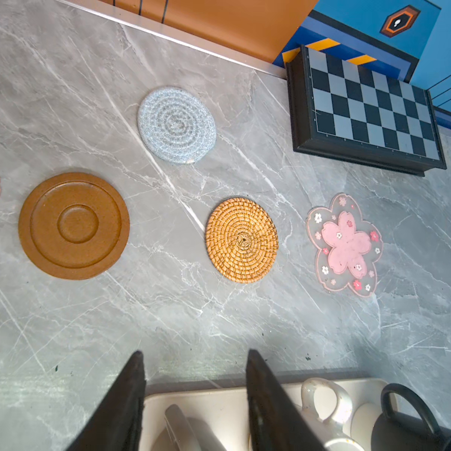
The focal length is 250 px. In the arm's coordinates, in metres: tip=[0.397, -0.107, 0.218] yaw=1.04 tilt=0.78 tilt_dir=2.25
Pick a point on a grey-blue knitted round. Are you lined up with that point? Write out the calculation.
Grey-blue knitted round: pixel (176, 123)
Where the gripper would land, going straight down: (132, 317)
Error right in the image ≈ 0.044 m
Error up in the image ≈ 0.230 m
Image right, in the arm's axes = (cos(yaw), sin(yaw)) = (cos(1.04), sin(1.04)) = (0.506, 0.862)
Image up, in the arm's axes = (-sin(yaw), cos(yaw)) = (-0.862, 0.506)
Move = error right * image right + error up * image up = 0.044 * (0.506, 0.862) + 0.230 * (-0.862, 0.506) = (-0.176, 0.154) m
Goal = tip + move = (0.397, -0.107) + (-0.176, 0.154) = (0.221, 0.047) m
Distance to move = sqrt((-0.176)^2 + 0.154^2) = 0.234 m
Lined up (within 0.02 m)? 0.234 >= 0.02, so no
